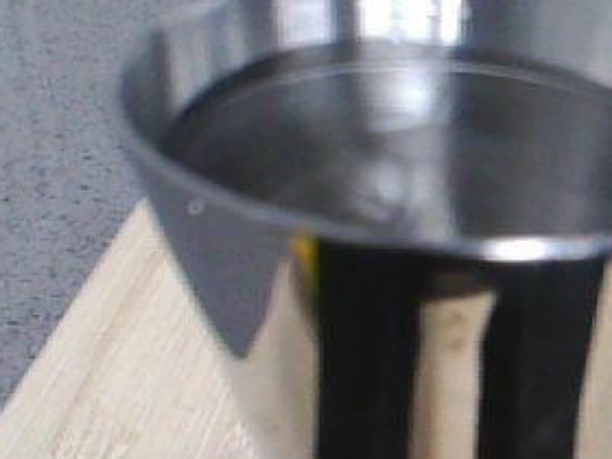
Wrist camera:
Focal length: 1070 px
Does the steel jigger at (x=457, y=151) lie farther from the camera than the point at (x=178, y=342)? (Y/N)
N
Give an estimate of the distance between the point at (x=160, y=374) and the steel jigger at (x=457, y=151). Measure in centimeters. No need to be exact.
Approximately 20 cm
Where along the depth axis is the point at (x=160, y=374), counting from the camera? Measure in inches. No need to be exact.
Approximately 11 in
